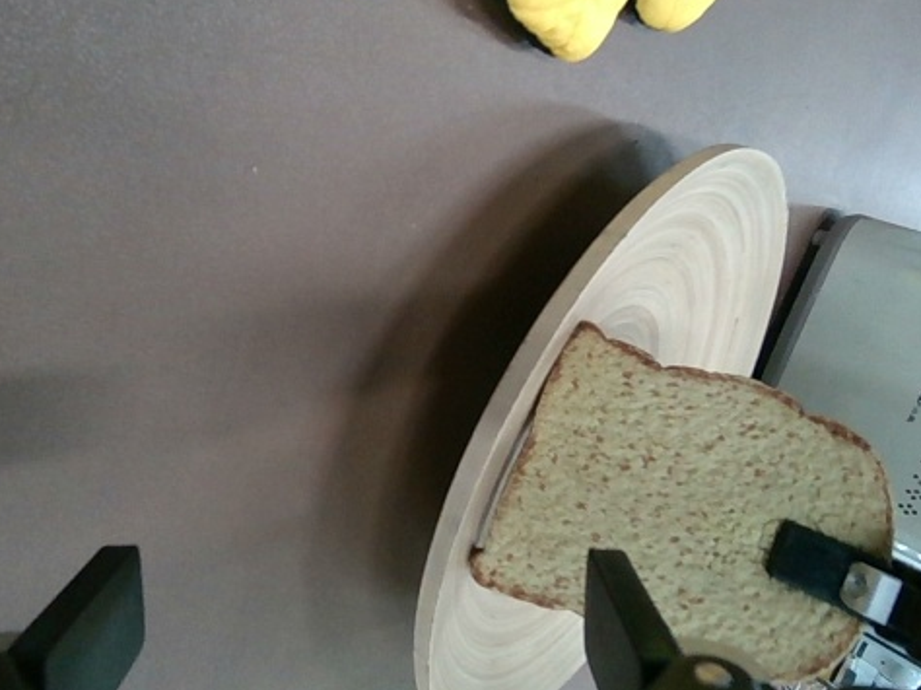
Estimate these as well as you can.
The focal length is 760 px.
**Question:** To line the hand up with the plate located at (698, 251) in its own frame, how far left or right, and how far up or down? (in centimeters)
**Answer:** right: 15.1, up: 7.1

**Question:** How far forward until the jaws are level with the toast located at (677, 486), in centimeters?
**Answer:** 11.2

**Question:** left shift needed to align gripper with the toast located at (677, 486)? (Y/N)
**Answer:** N

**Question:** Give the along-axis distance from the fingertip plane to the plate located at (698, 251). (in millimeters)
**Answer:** 212

